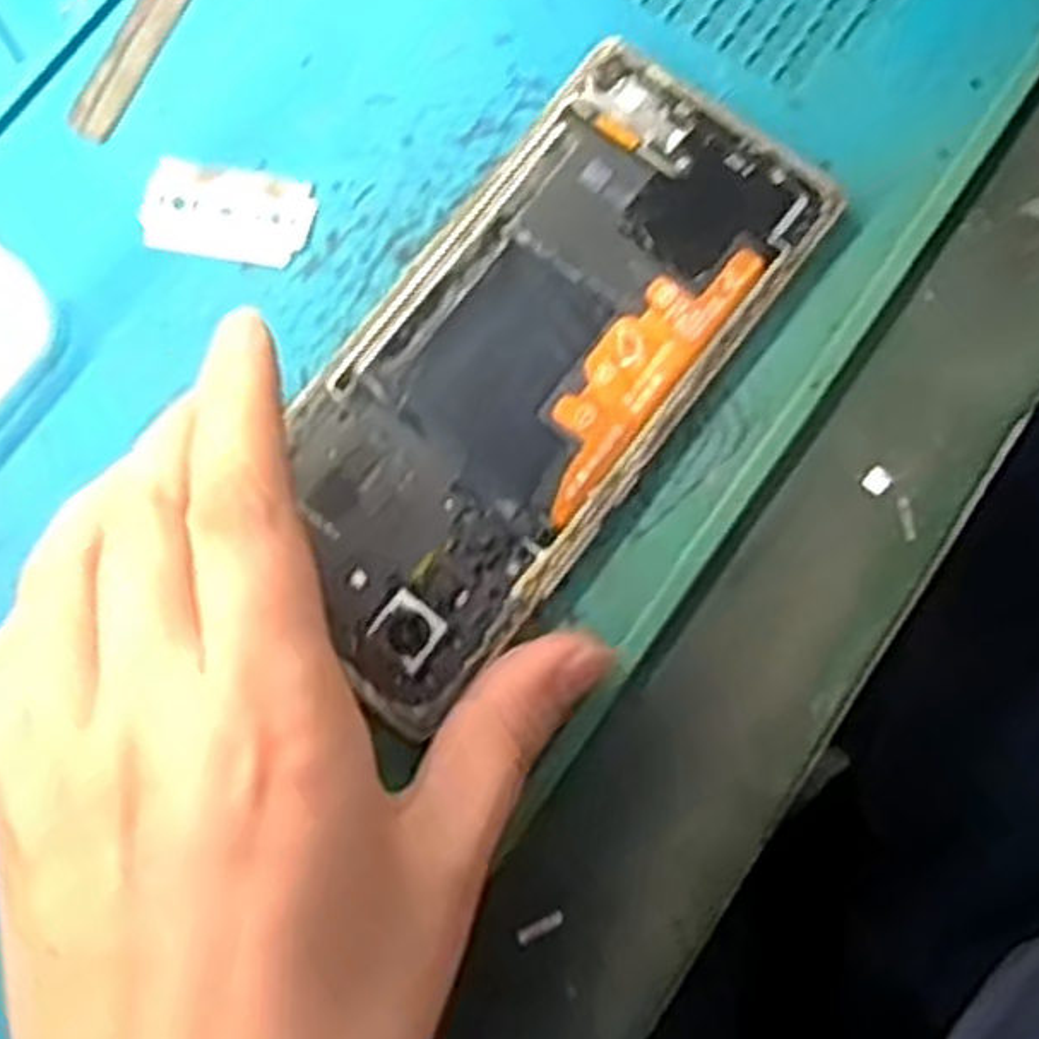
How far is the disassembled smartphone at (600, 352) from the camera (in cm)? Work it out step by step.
Edges: (812, 166), (357, 695)
Physical size across the view: about 16.3 cm
Size in the image = sqrt((812 - 357)^2 + (695 - 166)^2) = 698 px
Focal length: about 1250 px
Distance = focal length * physical size / size in the image = 1250 * 16.3 / 698 = 29.2 cm
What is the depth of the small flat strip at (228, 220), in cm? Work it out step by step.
Edges: (140, 201), (312, 232)
Physical size across the view: about 4.3 cm
Size in the image = sqrt((312 - 140)^2 + (232 - 201)^2) = 175 px
Distance = focal length * physical size / size in the image = 1250 * 4.3 / 175 = 30.7 cm
